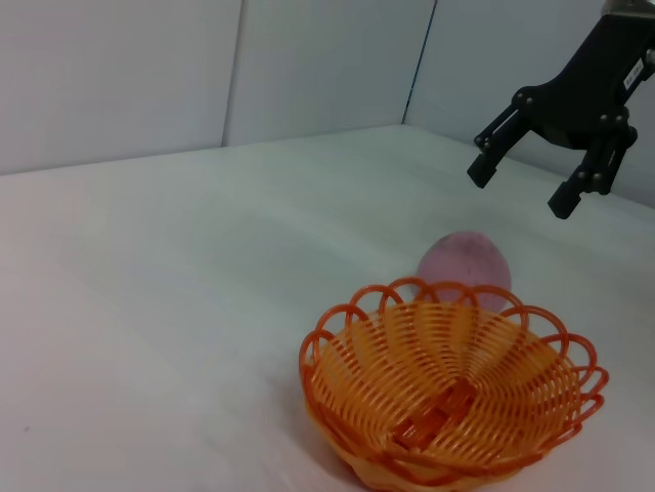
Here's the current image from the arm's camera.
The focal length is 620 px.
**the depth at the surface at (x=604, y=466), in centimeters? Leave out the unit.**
30.7

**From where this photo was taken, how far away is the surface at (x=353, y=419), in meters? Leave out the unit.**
0.285

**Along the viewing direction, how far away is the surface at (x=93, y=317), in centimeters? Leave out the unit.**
33.4

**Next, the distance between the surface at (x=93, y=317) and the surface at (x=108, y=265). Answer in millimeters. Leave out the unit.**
58

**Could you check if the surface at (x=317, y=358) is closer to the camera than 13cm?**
no

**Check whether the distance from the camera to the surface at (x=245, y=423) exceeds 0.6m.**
no

